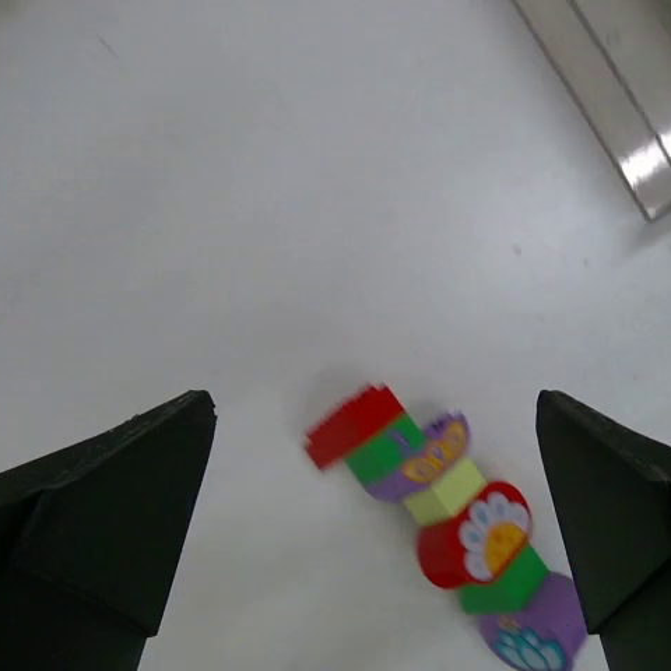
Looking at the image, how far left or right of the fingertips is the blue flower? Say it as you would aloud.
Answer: right by eight centimetres
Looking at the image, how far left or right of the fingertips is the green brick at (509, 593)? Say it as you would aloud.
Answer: right by seven centimetres
